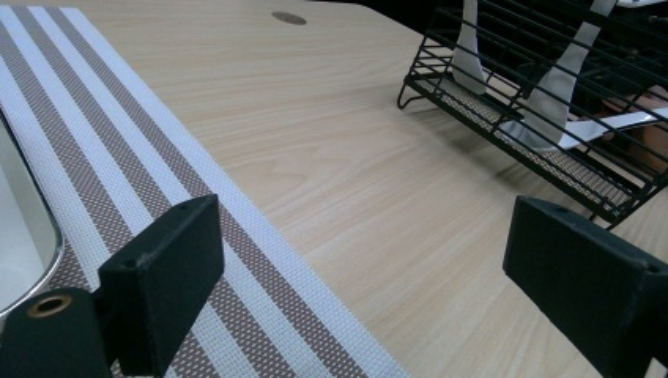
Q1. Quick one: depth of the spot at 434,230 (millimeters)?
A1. 217 mm

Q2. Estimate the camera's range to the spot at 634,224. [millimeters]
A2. 287 mm

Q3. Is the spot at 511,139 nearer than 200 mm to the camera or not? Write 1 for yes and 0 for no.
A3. 0

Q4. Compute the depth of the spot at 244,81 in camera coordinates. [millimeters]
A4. 301 mm

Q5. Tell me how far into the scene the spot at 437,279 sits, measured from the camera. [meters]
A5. 0.187 m

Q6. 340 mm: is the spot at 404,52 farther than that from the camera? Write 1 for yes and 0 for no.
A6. 1

